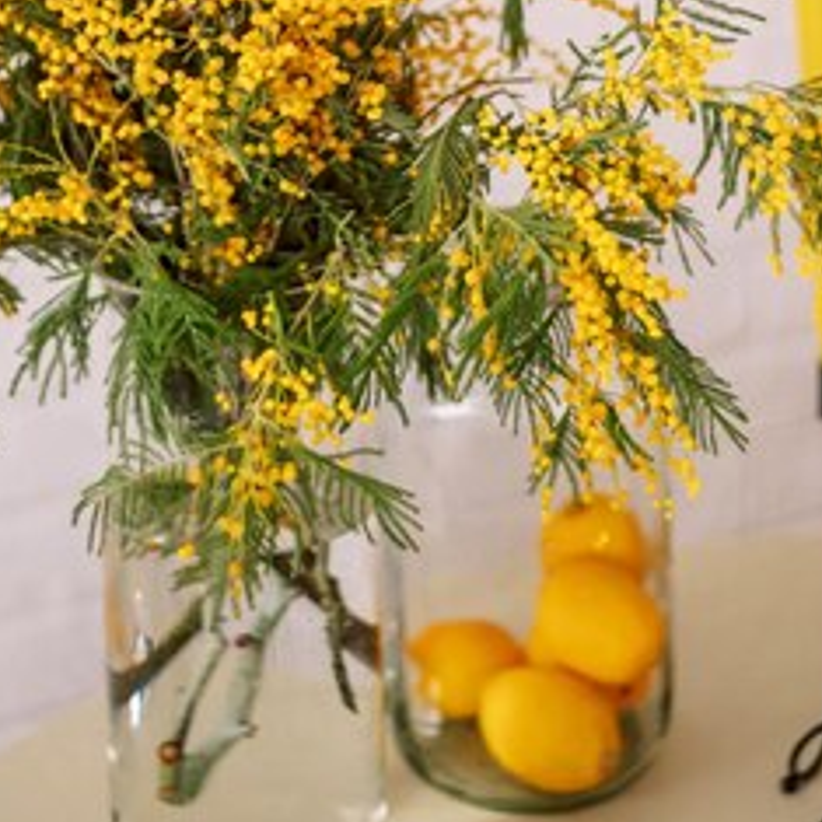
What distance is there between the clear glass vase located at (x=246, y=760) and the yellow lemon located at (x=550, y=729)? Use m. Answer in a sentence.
The distance separating the clear glass vase located at (x=246, y=760) and the yellow lemon located at (x=550, y=729) is roughly 0.20 m.
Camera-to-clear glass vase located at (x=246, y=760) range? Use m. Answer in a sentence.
The clear glass vase located at (x=246, y=760) sits 1.66 m from the camera.
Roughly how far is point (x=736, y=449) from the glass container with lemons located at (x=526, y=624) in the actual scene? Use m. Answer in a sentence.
The estimated distance from the glass container with lemons located at (x=526, y=624) to point (x=736, y=449) is 0.74 m.
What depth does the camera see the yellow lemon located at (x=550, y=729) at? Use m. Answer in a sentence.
The yellow lemon located at (x=550, y=729) is at a depth of 1.81 m.
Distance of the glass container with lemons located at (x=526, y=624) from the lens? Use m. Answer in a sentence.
Relative to the camera, the glass container with lemons located at (x=526, y=624) sits at a depth of 1.86 m.
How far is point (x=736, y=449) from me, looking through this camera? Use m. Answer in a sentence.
In this image, the depth of point (x=736, y=449) is roughly 2.58 m.
